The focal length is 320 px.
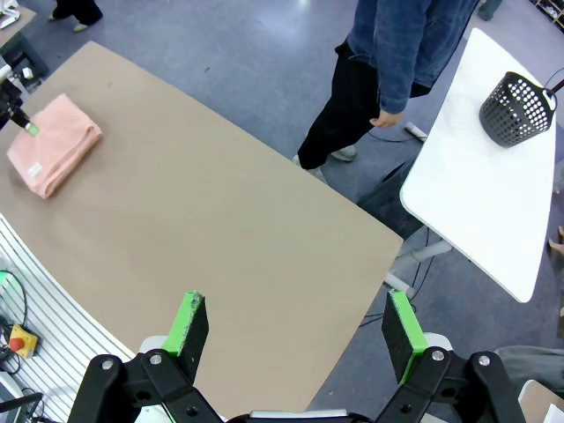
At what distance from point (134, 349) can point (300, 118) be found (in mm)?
1616

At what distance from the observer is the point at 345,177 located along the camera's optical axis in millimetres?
1851

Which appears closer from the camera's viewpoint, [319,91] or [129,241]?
[129,241]

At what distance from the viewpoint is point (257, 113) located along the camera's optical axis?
72.97 inches

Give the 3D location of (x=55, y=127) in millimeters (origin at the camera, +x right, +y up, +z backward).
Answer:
(-619, 246, -686)

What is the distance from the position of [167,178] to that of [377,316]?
137.4 centimetres

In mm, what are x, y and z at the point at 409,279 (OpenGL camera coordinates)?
(722, -356, -1699)

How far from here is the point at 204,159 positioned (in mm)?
771

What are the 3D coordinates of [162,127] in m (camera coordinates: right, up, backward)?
(-0.320, 0.240, -0.781)

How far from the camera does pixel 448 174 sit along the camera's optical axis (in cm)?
88.7

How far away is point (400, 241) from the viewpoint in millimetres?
794

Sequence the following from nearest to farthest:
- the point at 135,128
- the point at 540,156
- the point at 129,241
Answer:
the point at 129,241 → the point at 135,128 → the point at 540,156

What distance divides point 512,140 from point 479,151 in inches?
5.55

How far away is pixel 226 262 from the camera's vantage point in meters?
0.707

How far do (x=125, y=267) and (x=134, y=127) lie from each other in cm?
37.5

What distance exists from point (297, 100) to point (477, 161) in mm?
1270

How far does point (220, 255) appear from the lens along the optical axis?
0.710 m

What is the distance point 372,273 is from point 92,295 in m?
0.673

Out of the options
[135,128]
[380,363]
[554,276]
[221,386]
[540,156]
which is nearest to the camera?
[221,386]

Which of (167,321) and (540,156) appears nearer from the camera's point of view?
(167,321)

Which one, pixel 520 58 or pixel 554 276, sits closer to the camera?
pixel 554 276

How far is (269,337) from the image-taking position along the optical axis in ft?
2.207

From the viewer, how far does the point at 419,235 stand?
70.87 inches
